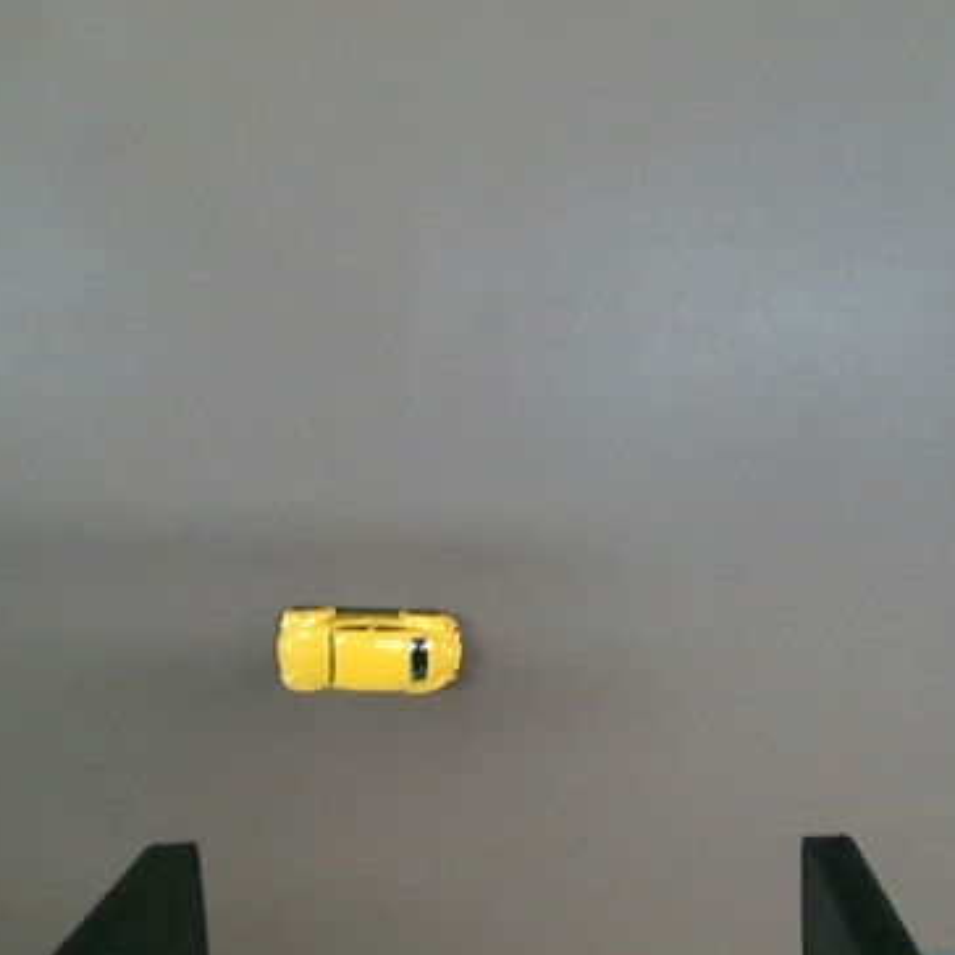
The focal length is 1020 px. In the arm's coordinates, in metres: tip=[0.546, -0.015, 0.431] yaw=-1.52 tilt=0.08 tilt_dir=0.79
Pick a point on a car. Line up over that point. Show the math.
Car: pixel (371, 651)
Going straight down, the gripper lands at: (587, 542)
Gap right in the image ≈ -0.120 m
Gap up in the image ≈ -0.056 m
Image right, in the arm's axes = (cos(yaw), sin(yaw)) = (cos(-1.52), sin(-1.52)) = (0.051, -0.999)
Image up, in the arm's axes = (-sin(yaw), cos(yaw)) = (0.999, 0.051)
Move = gap right × image right + gap up × image up = -0.120 × (0.051, -0.999) + (-0.056) × (0.999, 0.051) = (-0.062, 0.117) m
Target = tip + move = (0.546, -0.015) + (-0.062, 0.117) = (0.484, 0.102) m
Length of the move = √((-0.062)² + 0.117²) = 0.132 m
Lined up before the move (within 0.02 m)? 0.132 ≥ 0.02, so no
